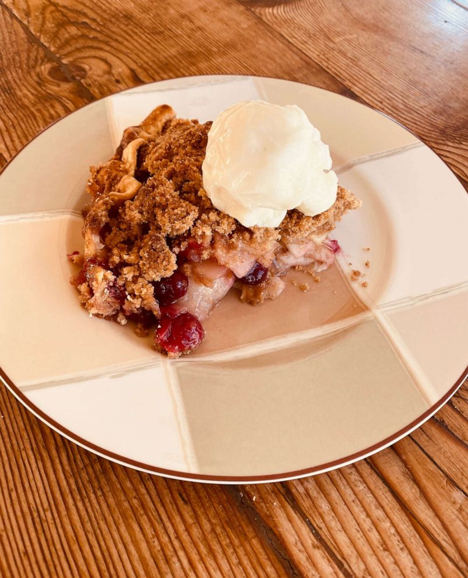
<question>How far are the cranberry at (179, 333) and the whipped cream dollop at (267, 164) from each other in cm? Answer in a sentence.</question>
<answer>The straight-line distance between the cranberry at (179, 333) and the whipped cream dollop at (267, 164) is 7.5 cm.</answer>
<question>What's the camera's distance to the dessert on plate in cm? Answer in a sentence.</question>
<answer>From the viewpoint of this photo, the dessert on plate is 32.1 cm away.</answer>
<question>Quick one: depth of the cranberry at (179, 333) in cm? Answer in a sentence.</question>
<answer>The depth of the cranberry at (179, 333) is 31.6 cm.</answer>
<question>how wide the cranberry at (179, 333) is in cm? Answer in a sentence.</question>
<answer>The true width of the cranberry at (179, 333) is 2.0 cm.</answer>
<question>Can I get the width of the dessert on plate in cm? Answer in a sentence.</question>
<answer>Width-wise, the dessert on plate comes in at 8.9 cm.</answer>
